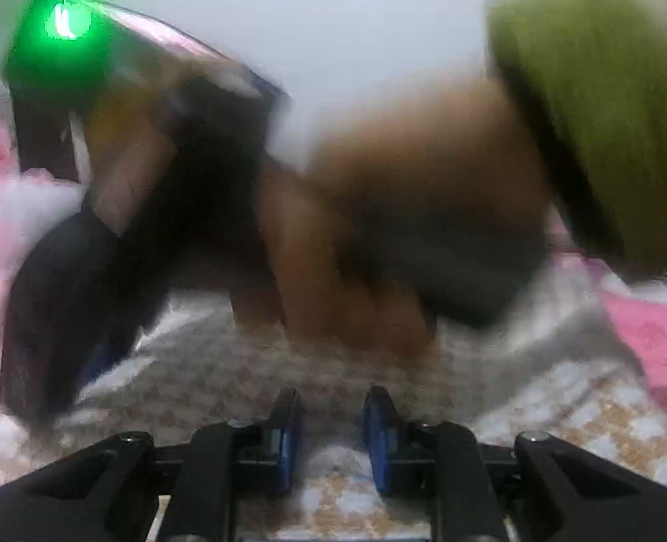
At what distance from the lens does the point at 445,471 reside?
0.271ft

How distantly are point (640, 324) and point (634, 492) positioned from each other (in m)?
0.299

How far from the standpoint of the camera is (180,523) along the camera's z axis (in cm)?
6.5

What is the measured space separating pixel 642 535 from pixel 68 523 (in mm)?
83

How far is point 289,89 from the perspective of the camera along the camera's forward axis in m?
1.481

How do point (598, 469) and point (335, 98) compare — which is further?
point (335, 98)

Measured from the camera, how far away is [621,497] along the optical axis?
6.8cm

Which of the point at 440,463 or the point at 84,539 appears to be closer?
the point at 84,539

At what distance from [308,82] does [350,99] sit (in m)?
0.145

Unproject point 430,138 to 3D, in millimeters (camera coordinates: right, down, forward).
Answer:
(29, -40, 144)

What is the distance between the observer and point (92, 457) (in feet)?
0.268

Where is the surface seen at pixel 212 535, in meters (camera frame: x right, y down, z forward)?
(-0.017, 0.038, 0.063)

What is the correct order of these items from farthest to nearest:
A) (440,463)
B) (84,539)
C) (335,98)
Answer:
(335,98) → (440,463) → (84,539)

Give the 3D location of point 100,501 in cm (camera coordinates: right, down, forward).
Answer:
(-3.7, 3.6, 6.7)

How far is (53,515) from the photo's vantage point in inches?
2.39

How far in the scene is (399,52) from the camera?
52.31 inches

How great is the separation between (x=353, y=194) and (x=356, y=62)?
54.01 inches

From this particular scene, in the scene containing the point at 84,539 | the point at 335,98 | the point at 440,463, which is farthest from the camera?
the point at 335,98

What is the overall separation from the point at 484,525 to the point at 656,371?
0.254 metres

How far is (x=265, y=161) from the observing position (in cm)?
14.8

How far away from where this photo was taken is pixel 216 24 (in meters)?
1.489

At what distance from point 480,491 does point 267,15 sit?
1.603m
